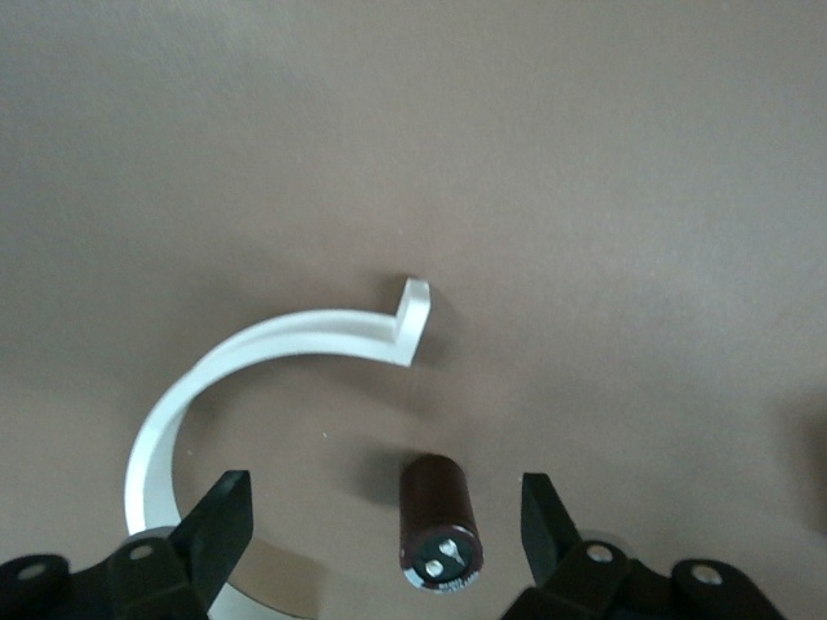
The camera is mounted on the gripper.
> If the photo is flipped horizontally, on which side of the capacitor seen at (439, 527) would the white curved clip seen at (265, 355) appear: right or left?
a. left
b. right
b
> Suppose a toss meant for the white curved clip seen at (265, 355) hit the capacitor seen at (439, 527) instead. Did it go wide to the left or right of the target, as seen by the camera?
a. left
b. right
b
